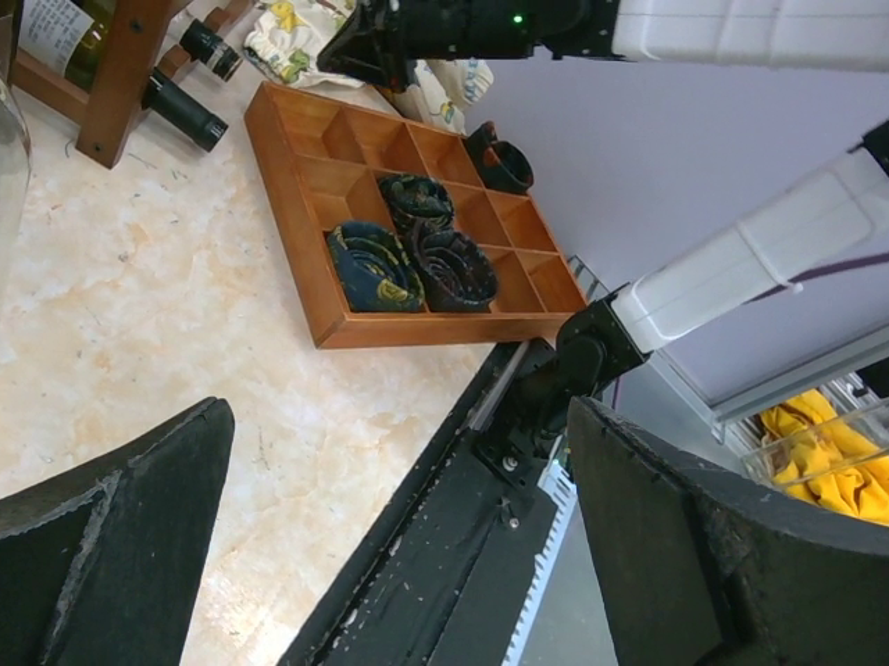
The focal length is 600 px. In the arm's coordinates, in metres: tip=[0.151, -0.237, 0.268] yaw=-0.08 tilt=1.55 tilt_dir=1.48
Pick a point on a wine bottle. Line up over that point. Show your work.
Wine bottle: at (61, 33)
Spot straight below the gripper: (145, 623)
Error right in the image ≈ -0.172 m
Error up in the image ≈ 0.359 m
Image right, in the arm's axes = (cos(yaw), sin(yaw)) = (cos(-0.08), sin(-0.08)) = (0.997, -0.080)
Image up, in the arm's axes = (-sin(yaw), cos(yaw)) = (0.080, 0.997)
Move = error right × image right + error up × image up = -0.172 × (0.997, -0.080) + 0.359 × (0.080, 0.997) = (-0.143, 0.372) m
Target = tip + move = (0.151, -0.237) + (-0.143, 0.372) = (0.008, 0.135) m
Distance to move = √((-0.143)² + 0.372²) = 0.399 m
Lined up already (within 0.02 m)? 0.399 ≥ 0.02, so no
